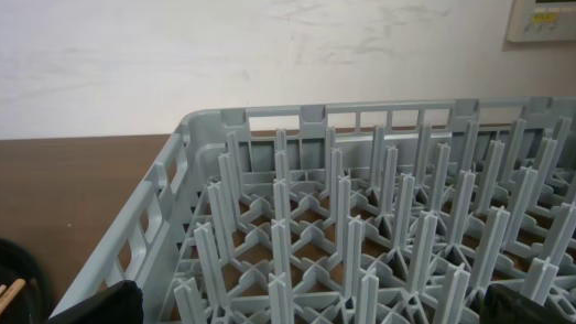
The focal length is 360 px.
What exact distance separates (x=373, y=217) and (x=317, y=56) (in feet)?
1.08

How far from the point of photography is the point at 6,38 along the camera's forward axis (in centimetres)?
57.8

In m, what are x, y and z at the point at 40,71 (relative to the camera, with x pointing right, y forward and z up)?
(-0.399, 0.601, 0.146)

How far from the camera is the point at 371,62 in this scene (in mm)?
618

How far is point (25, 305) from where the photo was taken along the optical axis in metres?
0.31

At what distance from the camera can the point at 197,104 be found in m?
0.63

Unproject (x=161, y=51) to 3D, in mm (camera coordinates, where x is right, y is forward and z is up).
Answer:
(-203, 591, 178)

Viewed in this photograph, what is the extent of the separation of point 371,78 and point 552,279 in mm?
439

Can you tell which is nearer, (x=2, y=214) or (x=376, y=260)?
(x=376, y=260)

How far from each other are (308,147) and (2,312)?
13.18 inches

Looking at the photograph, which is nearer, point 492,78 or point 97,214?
point 97,214

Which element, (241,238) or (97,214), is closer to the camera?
(241,238)

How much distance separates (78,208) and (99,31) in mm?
290

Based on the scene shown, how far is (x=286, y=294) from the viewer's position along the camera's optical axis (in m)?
0.21

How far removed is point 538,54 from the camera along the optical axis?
24.73 inches

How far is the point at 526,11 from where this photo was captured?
0.59 metres

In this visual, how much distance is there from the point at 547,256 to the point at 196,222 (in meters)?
0.34

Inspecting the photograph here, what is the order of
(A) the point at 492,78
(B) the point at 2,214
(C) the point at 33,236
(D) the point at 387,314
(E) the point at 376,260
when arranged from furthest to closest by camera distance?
(A) the point at 492,78 > (B) the point at 2,214 > (C) the point at 33,236 > (E) the point at 376,260 > (D) the point at 387,314

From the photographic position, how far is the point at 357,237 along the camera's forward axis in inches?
10.01

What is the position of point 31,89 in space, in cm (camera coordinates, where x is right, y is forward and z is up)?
(-42.2, 61.4, 11.9)

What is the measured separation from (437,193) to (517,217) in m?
0.08

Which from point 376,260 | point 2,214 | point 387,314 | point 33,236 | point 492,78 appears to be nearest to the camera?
point 387,314

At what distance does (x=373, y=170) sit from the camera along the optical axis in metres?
0.44
